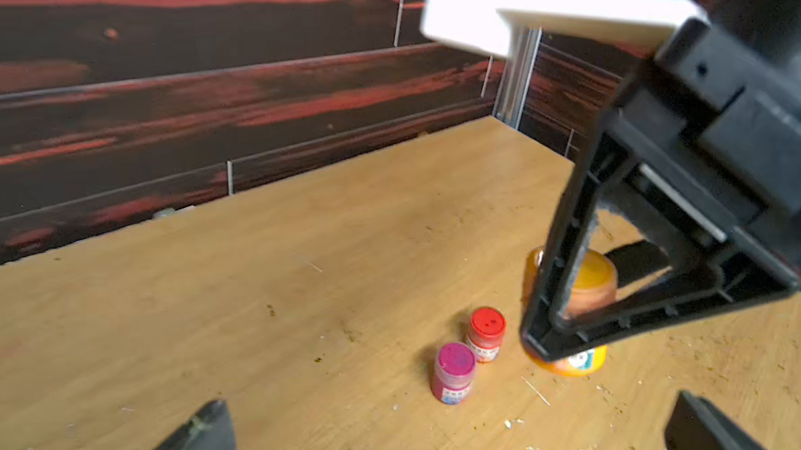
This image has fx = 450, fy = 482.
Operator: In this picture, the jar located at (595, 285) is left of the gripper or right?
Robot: Right.
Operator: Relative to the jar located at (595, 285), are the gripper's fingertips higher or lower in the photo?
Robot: Lower.
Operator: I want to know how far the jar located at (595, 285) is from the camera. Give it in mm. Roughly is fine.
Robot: 160 millimetres.
